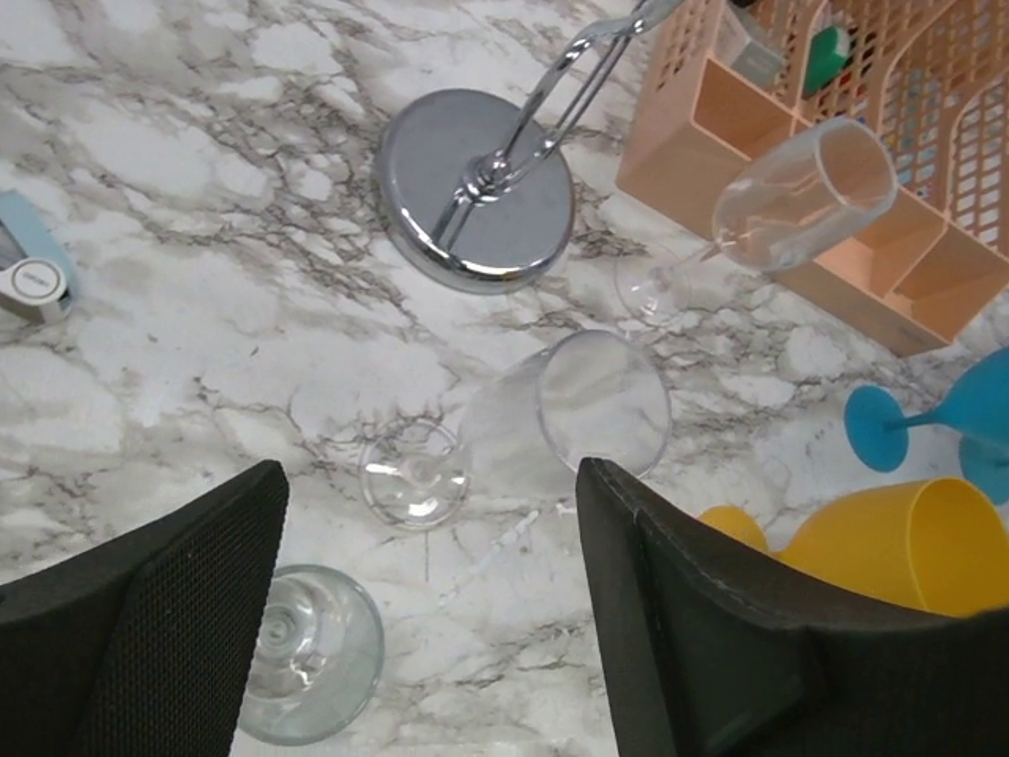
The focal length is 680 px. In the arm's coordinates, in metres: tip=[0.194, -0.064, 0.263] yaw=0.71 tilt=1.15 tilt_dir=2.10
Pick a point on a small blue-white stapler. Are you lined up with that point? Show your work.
Small blue-white stapler: pixel (22, 275)
Spot straight below the gripper: (277, 526)
Gap right in the image ≈ -0.135 m
Gap up in the image ≈ 0.120 m
Image right, in the arm's axes = (cos(yaw), sin(yaw)) = (cos(0.71), sin(0.71)) = (0.758, 0.652)
Image up, in the arm's axes = (-sin(yaw), cos(yaw)) = (-0.652, 0.758)
Move = gap right × image right + gap up × image up = -0.135 × (0.758, 0.652) + 0.120 × (-0.652, 0.758) = (-0.181, 0.003) m
Target = tip + move = (0.194, -0.064) + (-0.181, 0.003) = (0.013, -0.061) m
Distance to move = √((-0.181)² + 0.003²) = 0.181 m
Lined up (within 0.02 m)? 0.181 ≥ 0.02, so no
